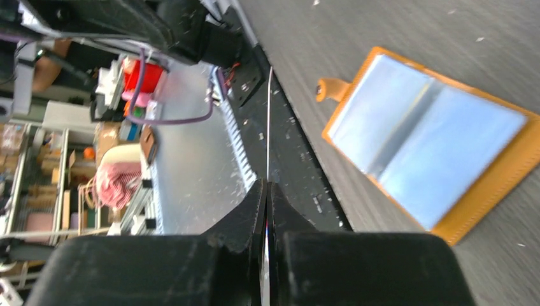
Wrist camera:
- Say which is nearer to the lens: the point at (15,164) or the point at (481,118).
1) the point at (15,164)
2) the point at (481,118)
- 2)
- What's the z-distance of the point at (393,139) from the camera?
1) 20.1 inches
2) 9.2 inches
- 2)
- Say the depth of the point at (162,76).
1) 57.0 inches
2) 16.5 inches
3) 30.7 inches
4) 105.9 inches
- 3)
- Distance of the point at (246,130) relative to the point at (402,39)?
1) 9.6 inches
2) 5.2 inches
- 1)
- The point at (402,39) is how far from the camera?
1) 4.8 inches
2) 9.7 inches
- 2)
